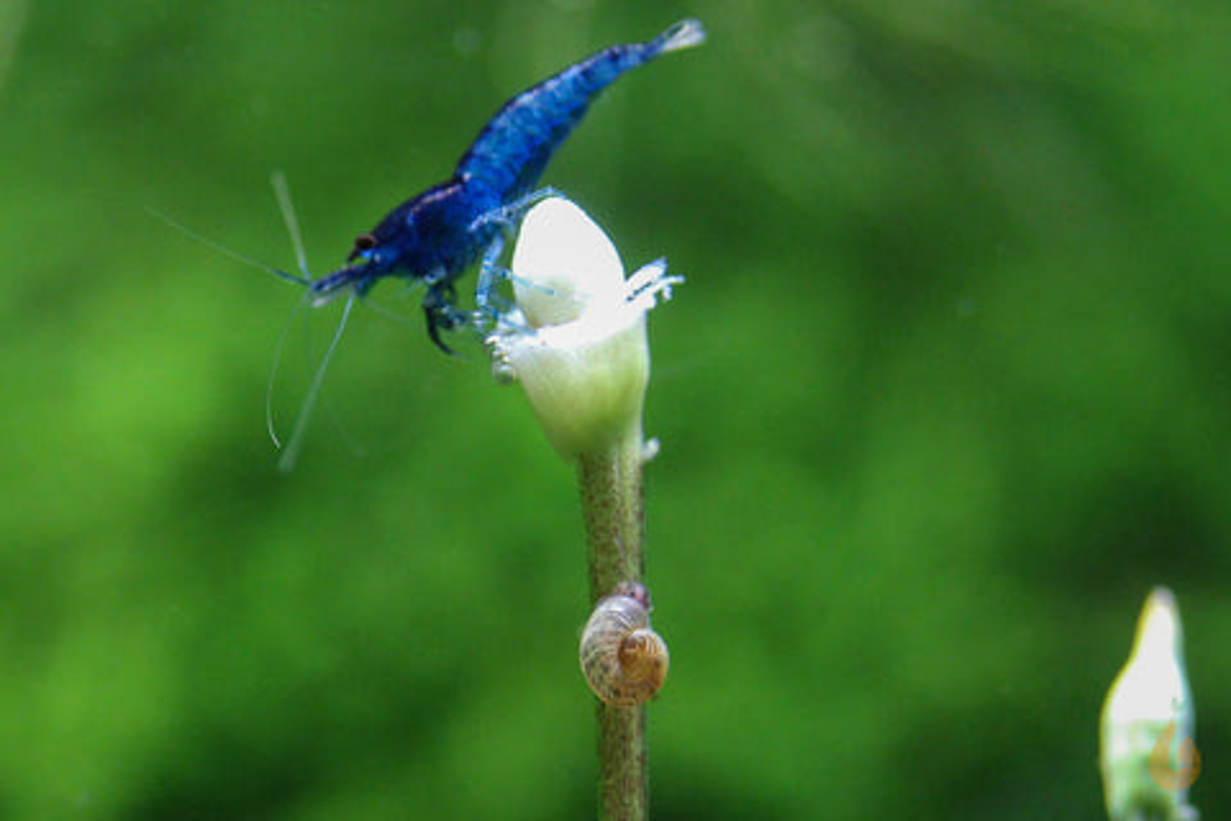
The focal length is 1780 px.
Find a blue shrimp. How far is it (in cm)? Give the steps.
Location: (485, 191)
Opposite edges: (316, 304), (696, 21)
Size in pixels = sqrt((696 - 316)**2 + (304 - 21)**2) = 474 px
Physical size ~ 2.5 cm
Distance = focal length * physical size / size in pixels = 1780 * 2.5 / 474 = 9.4 cm
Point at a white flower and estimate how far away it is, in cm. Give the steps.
Location: (578, 329)
Opposite edges: (560, 198), (591, 452)
Size in pixels = sqrt((591 - 560)**2 + (452 - 198)**2) = 256 px
Physical size ~ 1.3 cm
Distance = focal length * physical size / size in pixels = 1780 * 1.3 / 256 = 9.0 cm
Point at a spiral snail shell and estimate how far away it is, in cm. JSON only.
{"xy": [624, 647], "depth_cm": 8.5}
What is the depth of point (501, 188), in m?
0.094
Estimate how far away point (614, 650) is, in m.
0.085
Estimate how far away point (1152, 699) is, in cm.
9.1
